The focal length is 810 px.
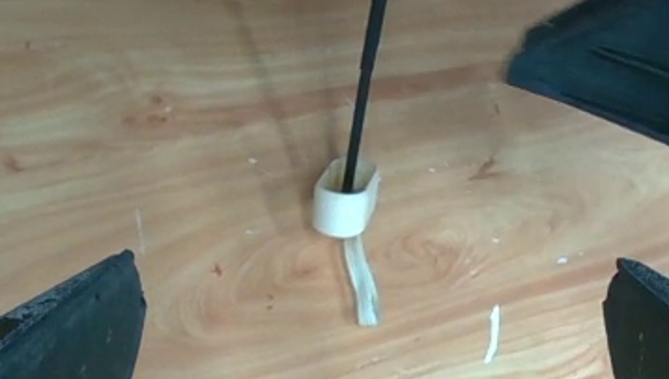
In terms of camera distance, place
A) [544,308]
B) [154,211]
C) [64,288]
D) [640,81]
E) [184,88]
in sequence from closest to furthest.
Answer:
[64,288] → [640,81] → [154,211] → [184,88] → [544,308]

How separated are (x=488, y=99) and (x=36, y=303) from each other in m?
0.415

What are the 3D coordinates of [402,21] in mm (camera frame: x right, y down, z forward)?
(43, -105, 504)

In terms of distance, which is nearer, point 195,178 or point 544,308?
point 195,178

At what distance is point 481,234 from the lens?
46.3 centimetres

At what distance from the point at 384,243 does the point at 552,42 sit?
0.170m

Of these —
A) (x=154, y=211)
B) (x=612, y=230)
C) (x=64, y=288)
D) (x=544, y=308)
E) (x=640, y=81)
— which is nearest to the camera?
(x=64, y=288)

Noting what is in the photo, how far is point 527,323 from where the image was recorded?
0.452 m

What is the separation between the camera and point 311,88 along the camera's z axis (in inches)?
18.12

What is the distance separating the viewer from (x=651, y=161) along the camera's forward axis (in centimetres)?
53.5

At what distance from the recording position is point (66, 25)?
0.421 m

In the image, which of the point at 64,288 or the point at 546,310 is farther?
the point at 546,310

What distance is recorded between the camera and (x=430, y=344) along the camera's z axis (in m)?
0.426

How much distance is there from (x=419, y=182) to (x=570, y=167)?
11.2 centimetres

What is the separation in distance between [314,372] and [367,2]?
231 millimetres

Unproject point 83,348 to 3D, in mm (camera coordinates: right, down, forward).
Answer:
(-37, 24, 122)

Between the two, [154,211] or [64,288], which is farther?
[154,211]

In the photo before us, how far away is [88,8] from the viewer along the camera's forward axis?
430 mm

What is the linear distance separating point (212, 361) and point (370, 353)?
0.081 metres

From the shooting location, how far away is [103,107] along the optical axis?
411mm

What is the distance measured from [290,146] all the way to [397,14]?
0.409ft

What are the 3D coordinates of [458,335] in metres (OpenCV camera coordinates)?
(0.068, 0.079, 0.433)

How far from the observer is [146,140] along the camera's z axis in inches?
16.24
